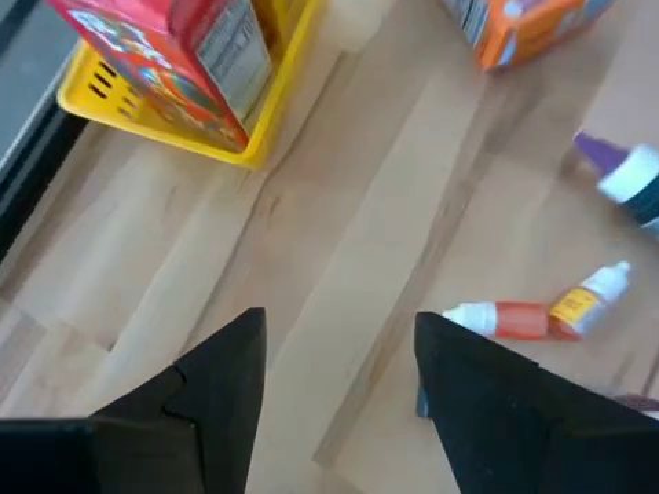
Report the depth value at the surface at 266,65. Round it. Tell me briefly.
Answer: That's 22 cm.
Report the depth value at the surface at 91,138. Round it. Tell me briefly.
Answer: That's 28 cm.
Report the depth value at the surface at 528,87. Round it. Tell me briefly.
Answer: That's 27 cm.
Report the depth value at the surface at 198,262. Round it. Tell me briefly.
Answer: That's 26 cm.
